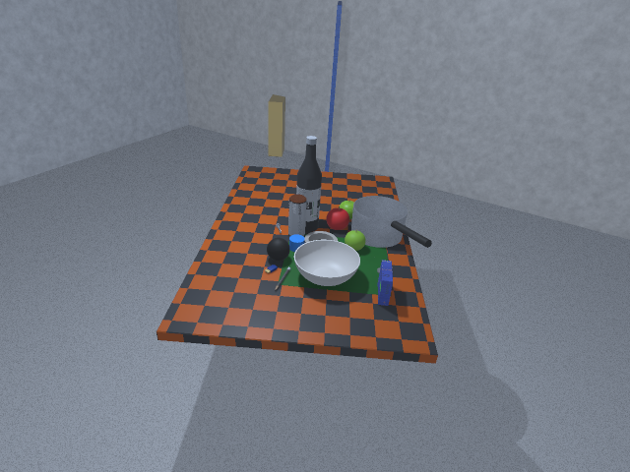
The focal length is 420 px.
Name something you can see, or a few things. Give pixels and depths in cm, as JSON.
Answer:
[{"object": "pot", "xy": [383, 229], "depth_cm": 126.2}, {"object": "bottle", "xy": [310, 184], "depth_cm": 126.2}, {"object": "ball", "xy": [278, 249], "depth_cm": 116.4}, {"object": "bowl", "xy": [327, 262], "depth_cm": 119.8}]

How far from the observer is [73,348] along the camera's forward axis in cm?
192.1

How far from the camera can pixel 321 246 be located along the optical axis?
3.942ft

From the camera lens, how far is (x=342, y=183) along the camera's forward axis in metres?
1.689

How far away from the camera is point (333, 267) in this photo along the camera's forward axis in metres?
1.184

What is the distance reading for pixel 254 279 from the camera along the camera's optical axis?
3.696ft

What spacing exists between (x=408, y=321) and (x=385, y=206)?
0.485 m

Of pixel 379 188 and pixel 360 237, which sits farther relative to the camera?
pixel 379 188

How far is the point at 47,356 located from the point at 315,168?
1.536 m

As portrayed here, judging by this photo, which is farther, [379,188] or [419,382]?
[419,382]

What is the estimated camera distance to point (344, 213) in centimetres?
133.7

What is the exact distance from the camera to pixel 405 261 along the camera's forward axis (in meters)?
1.243

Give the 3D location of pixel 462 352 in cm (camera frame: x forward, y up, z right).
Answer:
(203.7, -56.6, 71.4)

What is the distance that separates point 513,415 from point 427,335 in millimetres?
1083

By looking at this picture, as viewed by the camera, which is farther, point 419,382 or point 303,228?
point 419,382

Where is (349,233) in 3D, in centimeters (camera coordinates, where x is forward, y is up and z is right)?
(125.4, 0.7, 10.4)

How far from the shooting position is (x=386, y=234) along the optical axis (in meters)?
1.273

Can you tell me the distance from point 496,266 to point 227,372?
179.7 centimetres
